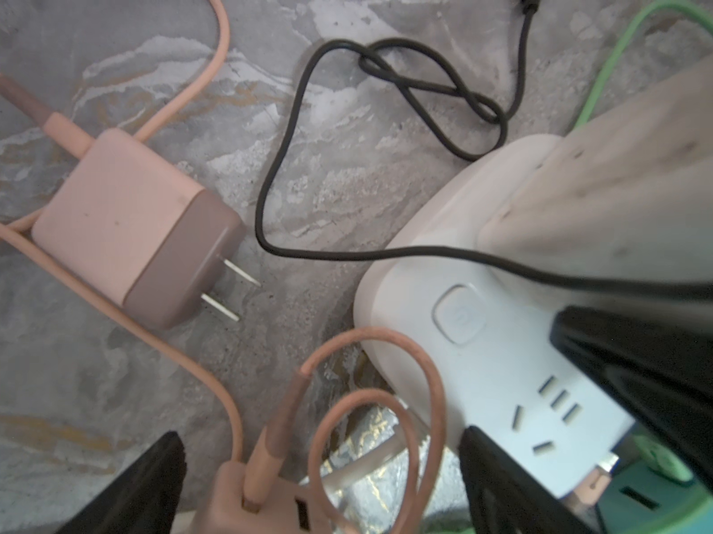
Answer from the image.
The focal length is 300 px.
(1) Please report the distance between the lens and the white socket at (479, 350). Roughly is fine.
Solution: about 0.10 m
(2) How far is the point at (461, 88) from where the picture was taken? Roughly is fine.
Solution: about 0.13 m
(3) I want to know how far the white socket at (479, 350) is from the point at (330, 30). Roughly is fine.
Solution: about 0.13 m
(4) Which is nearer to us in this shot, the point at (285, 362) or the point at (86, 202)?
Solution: the point at (86, 202)
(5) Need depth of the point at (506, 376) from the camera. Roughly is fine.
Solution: about 0.10 m
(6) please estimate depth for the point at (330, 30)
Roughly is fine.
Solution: about 0.12 m
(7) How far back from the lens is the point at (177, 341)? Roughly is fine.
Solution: about 0.11 m
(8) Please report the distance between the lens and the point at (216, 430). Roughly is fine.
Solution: about 0.11 m
